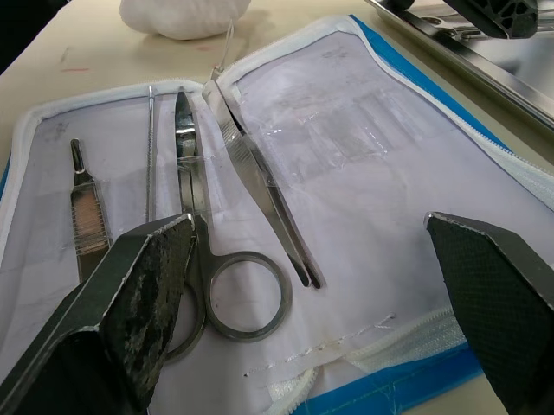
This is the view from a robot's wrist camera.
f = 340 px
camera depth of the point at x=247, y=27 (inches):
9.2
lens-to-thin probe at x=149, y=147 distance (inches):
5.4
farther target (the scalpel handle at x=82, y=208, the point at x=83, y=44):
point at x=83, y=44
